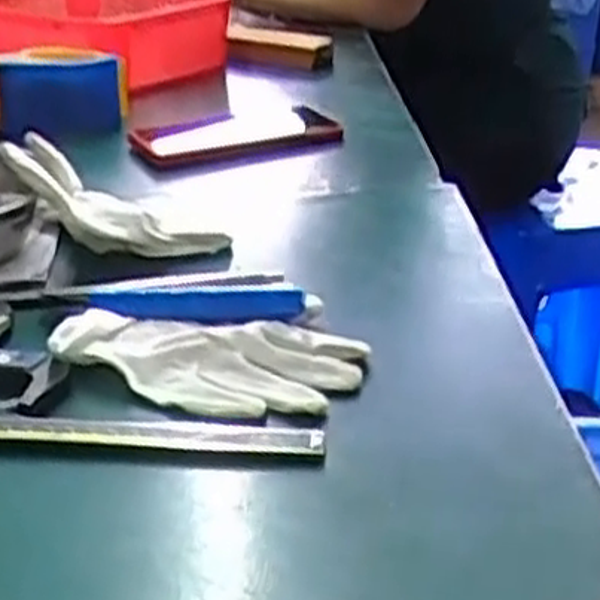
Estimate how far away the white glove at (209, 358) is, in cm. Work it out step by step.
Edge pixels: (47, 348), (364, 370)
Physical size ≈ 16.3 cm
Size in pixels = √((364 - 47)² + (370 - 348)²) = 318 px
Focal length ≈ 1080 px
Distance from the camera = focal length · physical size / size in pixels = 1080 · 16.3 / 318 = 55.4 cm
